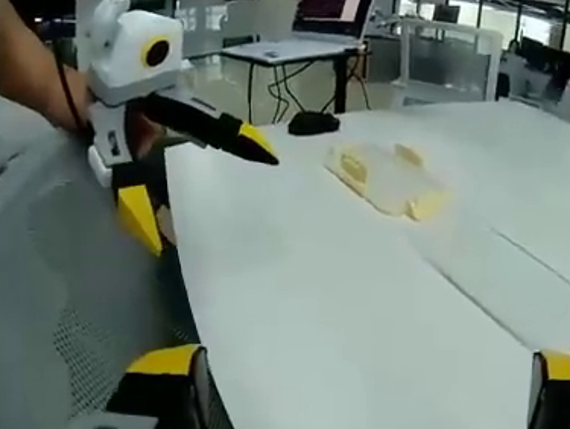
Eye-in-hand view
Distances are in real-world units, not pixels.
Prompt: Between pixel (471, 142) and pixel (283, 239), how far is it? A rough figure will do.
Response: approx. 453mm

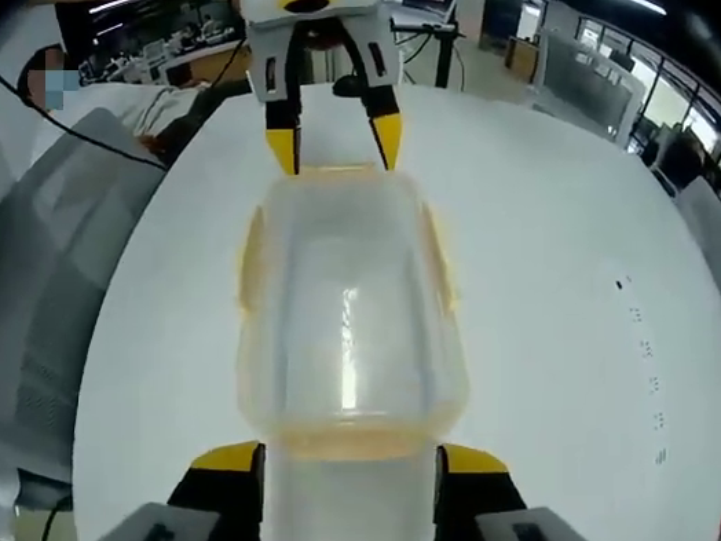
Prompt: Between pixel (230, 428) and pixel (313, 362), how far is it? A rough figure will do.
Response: approx. 79mm

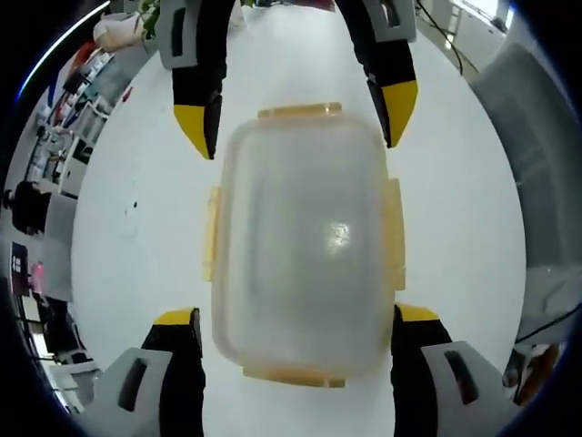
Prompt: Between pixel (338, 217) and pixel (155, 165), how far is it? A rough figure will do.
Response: approx. 293mm

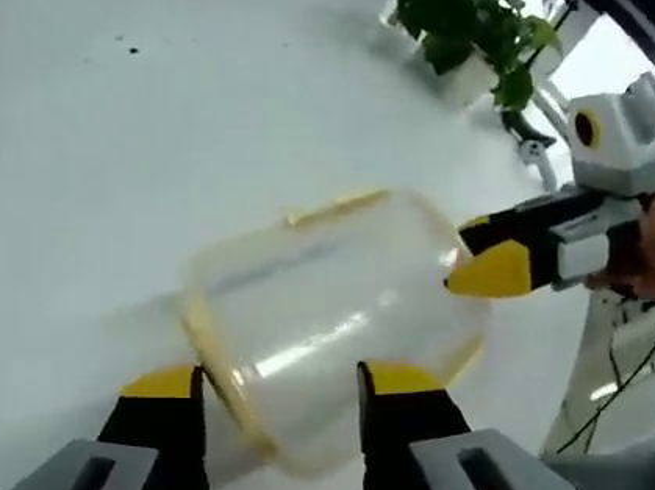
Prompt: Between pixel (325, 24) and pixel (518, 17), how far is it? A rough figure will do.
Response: approx. 379mm

